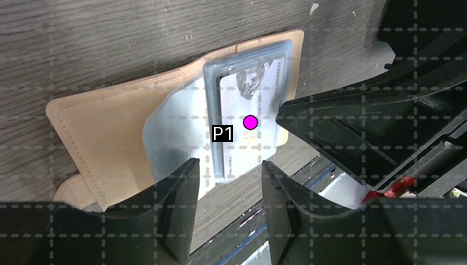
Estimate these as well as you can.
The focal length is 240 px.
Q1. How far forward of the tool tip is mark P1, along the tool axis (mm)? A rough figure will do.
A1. approximately 33 millimeters

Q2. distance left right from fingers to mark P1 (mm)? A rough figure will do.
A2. right 14 millimeters

